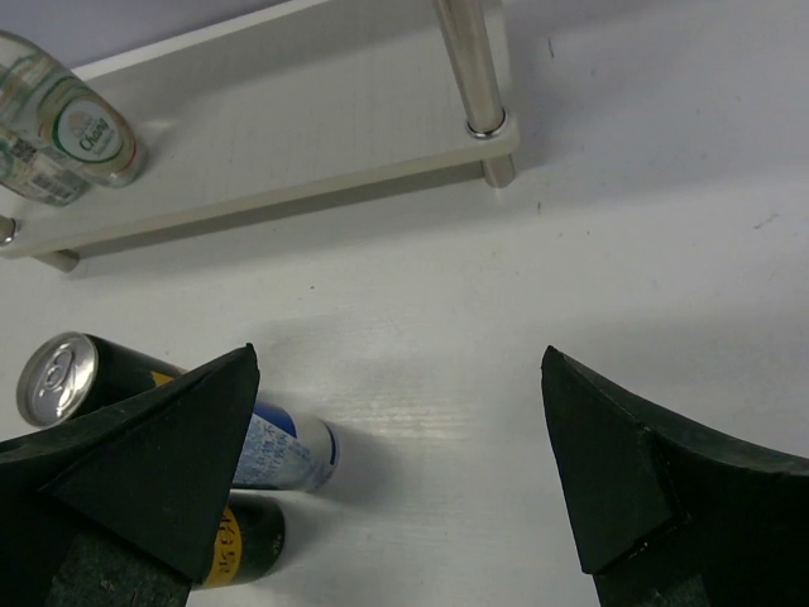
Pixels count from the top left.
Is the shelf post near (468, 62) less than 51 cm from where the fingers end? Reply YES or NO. YES
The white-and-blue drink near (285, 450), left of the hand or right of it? Confirmed: left.
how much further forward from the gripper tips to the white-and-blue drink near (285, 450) Approximately 0.037 m.
